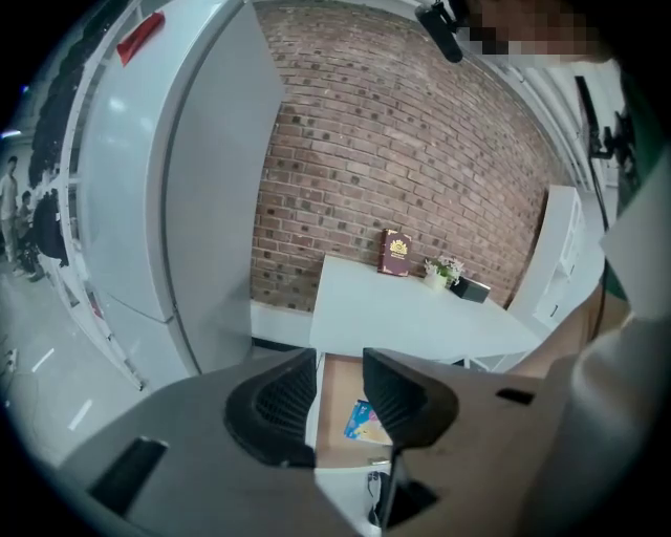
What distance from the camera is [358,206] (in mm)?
749

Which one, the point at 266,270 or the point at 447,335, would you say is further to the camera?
the point at 266,270

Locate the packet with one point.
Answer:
(365, 420)

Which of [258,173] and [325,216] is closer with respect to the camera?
[258,173]

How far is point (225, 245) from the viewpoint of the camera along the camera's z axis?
48.9 centimetres

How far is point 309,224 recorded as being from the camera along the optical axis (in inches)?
30.38

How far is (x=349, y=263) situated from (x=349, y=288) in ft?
0.877

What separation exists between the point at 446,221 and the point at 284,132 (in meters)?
0.980

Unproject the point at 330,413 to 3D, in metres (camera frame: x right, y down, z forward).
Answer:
(-0.018, 0.418, 0.355)

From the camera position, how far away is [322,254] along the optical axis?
32.62 inches

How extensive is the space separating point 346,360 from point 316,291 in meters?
0.487

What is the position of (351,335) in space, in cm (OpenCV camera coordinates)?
(3.2, 14.8, 32.9)

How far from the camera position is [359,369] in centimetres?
46.3

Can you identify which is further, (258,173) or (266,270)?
(266,270)

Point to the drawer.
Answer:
[336,420]

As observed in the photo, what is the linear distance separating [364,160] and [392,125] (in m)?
0.253

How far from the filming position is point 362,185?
0.713 meters

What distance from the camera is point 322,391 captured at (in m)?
0.395

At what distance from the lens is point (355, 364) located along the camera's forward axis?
0.473m
